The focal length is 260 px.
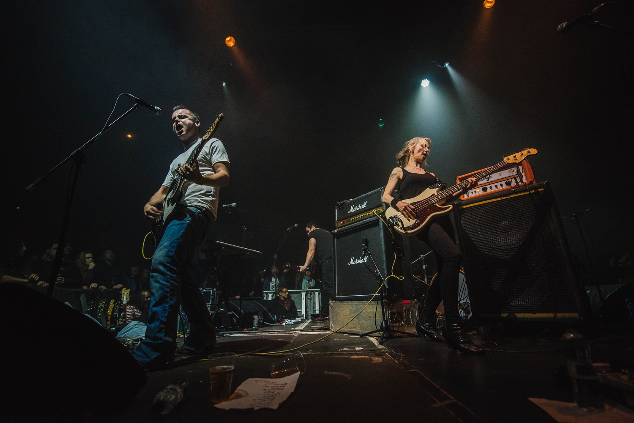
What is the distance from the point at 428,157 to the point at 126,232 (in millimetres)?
11459

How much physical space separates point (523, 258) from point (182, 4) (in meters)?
7.23

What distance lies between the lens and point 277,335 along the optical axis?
350 cm

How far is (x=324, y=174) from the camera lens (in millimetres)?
10102

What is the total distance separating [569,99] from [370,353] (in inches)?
286

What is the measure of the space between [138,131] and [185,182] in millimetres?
7123

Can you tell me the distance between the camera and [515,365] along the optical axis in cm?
151

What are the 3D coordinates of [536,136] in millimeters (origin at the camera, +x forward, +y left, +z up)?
(6340, -5325, 1809)

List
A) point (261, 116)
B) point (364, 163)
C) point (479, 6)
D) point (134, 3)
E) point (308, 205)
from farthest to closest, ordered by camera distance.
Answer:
1. point (308, 205)
2. point (364, 163)
3. point (261, 116)
4. point (479, 6)
5. point (134, 3)

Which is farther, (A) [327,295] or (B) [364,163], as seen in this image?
(B) [364,163]

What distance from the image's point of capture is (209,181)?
206 centimetres

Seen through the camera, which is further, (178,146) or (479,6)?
(178,146)

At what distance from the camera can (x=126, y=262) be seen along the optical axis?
32.8ft

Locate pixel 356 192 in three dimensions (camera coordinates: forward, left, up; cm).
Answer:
(1045, -158, 75)

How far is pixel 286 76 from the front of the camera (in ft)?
23.7

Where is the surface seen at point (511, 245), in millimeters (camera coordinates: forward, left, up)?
(2789, -2072, -363)

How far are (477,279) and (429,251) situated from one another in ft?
11.2

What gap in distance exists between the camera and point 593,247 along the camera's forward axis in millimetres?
5816

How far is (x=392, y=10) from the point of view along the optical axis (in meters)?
6.05

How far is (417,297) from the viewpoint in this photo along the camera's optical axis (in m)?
3.52

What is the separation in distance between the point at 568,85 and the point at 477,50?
2104 millimetres

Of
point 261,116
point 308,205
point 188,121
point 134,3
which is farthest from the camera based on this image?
point 308,205

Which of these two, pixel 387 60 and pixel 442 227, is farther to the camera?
pixel 387 60
